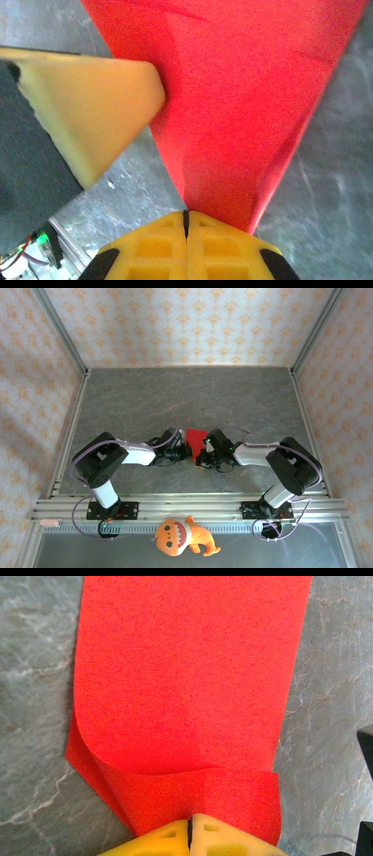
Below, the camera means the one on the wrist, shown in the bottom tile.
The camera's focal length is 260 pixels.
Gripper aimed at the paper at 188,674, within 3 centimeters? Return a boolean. False
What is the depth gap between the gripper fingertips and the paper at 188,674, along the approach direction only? Approximately 0.6 inches.
